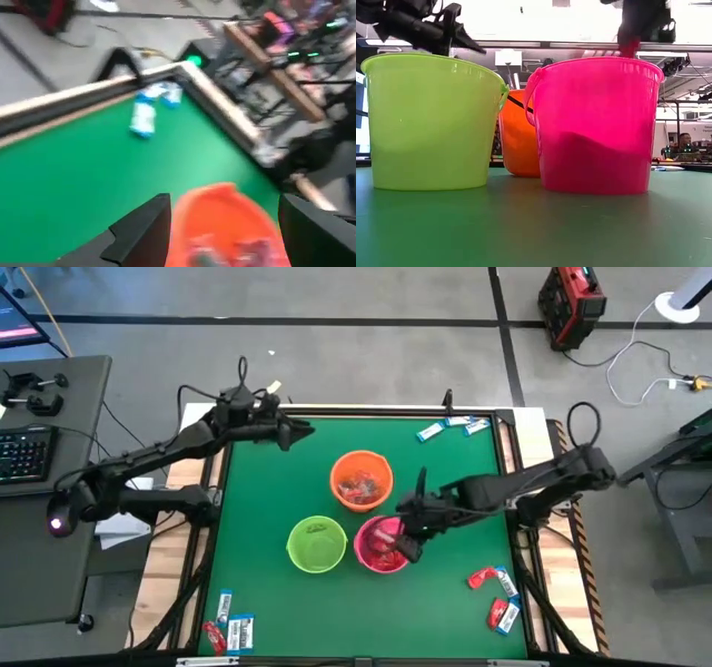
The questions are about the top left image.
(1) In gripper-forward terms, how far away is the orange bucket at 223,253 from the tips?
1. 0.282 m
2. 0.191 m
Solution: 2.
